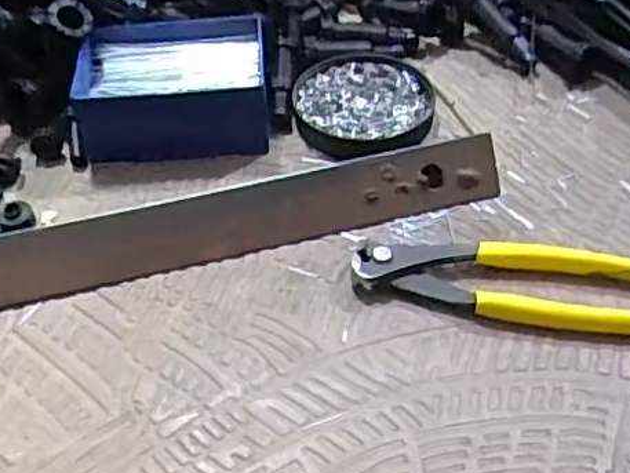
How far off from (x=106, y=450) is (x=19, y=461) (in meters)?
0.04

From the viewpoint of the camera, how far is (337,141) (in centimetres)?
46.2

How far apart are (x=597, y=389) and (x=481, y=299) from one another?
0.07 meters

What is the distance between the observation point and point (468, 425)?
0.34m

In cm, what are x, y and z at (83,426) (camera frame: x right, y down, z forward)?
(-10.4, 8.6, 34.0)

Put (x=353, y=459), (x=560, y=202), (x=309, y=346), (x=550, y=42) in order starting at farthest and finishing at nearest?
(x=550, y=42)
(x=560, y=202)
(x=309, y=346)
(x=353, y=459)

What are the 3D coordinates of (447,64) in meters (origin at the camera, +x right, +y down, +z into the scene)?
(0.089, -0.115, 0.530)

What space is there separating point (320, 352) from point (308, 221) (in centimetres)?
8.1

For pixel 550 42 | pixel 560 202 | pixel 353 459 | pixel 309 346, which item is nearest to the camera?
pixel 353 459

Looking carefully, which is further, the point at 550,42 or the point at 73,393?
the point at 550,42

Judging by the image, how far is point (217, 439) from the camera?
336mm

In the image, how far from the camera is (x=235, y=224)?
1.342ft

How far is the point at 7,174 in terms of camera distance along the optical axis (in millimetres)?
453

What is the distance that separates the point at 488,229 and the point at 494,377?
9.6cm

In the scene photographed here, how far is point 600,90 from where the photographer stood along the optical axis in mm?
505

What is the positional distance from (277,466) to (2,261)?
0.18m

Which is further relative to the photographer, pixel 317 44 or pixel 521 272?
pixel 317 44

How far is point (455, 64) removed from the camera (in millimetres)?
529

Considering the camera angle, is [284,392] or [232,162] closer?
[284,392]

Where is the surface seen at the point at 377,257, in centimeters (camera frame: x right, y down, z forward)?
(3.1, 1.0, 38.5)

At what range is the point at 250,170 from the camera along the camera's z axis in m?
0.46

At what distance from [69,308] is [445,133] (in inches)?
9.68

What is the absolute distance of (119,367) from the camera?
0.36 meters
